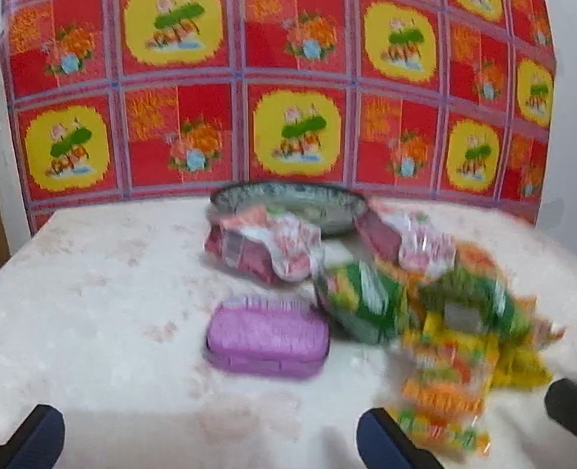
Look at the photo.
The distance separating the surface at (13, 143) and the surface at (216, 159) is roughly 274 mm.
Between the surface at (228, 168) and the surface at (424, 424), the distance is 382 mm.
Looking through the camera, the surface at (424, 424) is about 115 mm away.
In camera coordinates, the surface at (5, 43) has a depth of 298 mm.
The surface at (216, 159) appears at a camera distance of 434 mm.
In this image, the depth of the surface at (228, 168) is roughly 441 mm.
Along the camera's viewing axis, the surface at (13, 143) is 352 mm out.
